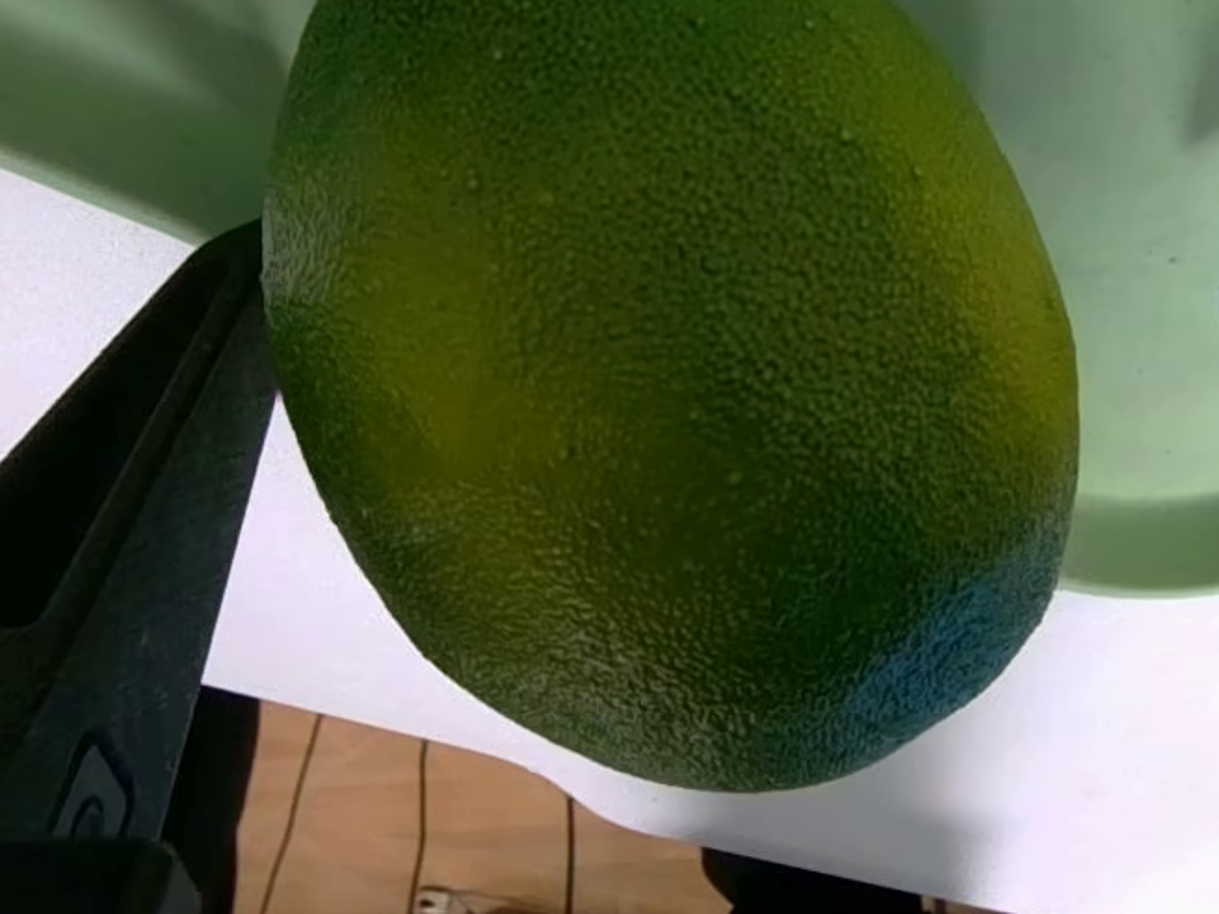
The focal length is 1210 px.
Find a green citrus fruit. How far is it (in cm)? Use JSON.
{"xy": [666, 329], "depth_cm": 7.6}
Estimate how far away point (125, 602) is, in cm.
7.9
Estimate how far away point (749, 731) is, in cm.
8.7
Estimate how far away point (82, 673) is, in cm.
7.3
